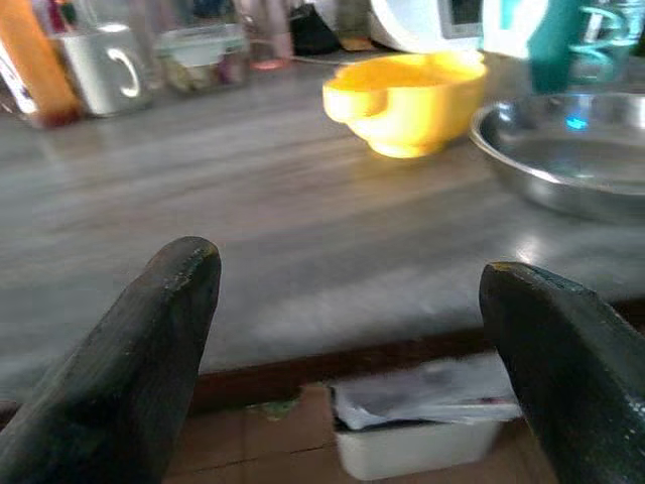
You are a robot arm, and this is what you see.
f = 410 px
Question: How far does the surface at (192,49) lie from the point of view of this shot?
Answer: 0.475 meters.

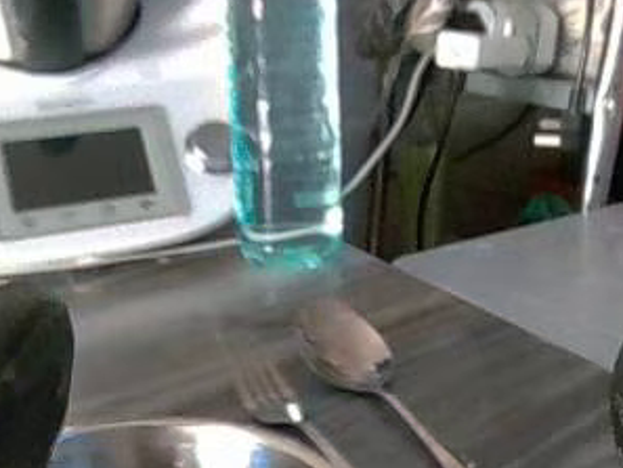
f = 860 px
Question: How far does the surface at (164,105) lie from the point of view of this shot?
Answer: 0.587 meters.

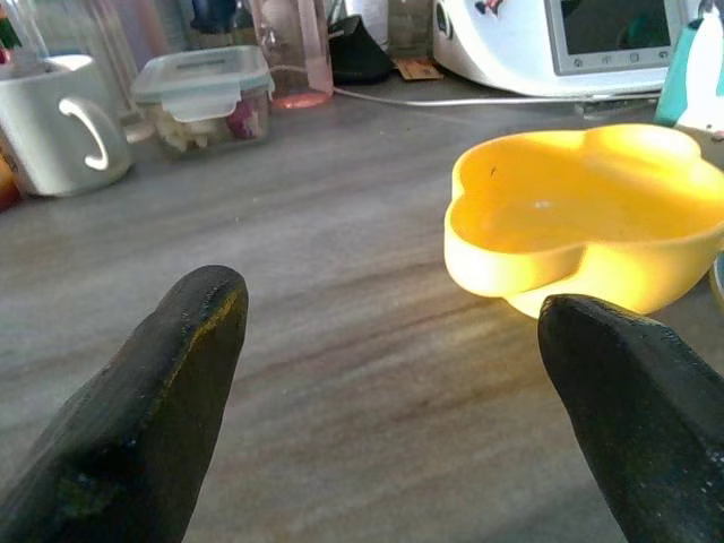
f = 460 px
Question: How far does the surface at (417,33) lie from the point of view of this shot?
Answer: 0.594 meters.

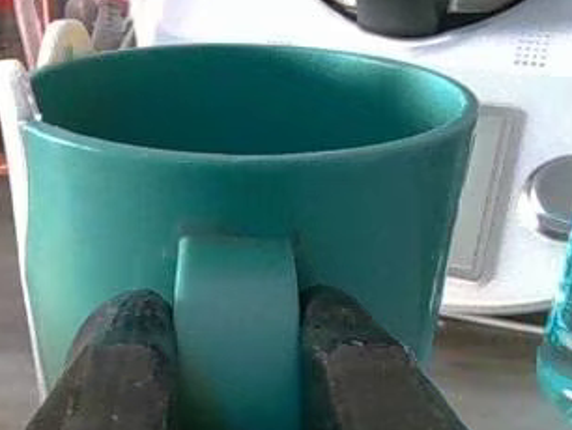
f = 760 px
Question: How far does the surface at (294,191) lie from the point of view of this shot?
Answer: 0.096 meters.

